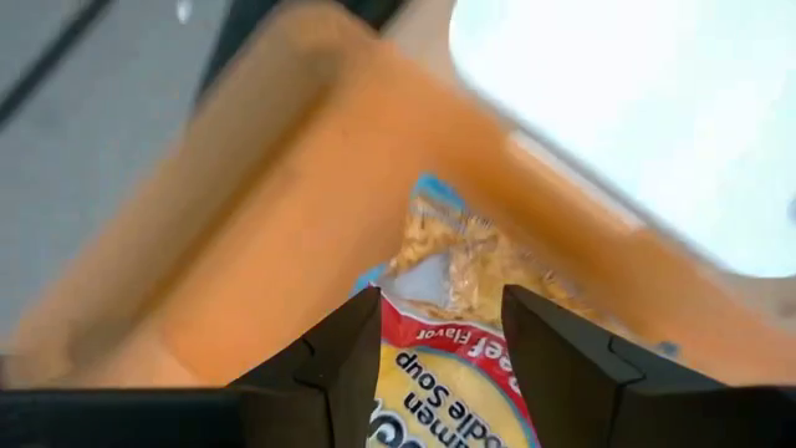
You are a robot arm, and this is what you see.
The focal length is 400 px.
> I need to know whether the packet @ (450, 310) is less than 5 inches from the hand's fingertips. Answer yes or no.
yes
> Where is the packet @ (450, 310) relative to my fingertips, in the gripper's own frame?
right by 0.4 inches, then down by 1.3 inches, then forward by 1.8 inches
